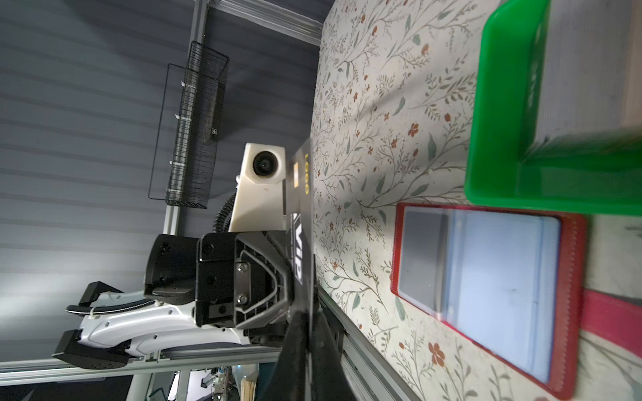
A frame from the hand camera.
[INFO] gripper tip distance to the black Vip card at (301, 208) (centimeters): 5
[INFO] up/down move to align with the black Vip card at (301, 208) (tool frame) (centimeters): up 4
